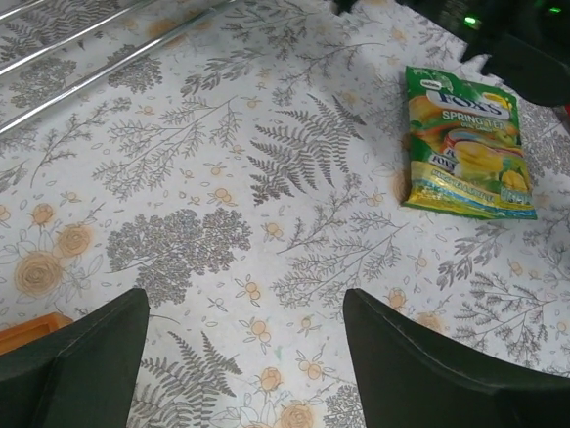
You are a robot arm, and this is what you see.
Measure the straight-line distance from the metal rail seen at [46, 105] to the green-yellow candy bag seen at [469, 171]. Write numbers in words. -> sixteen inches
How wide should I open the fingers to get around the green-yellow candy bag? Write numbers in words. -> five inches
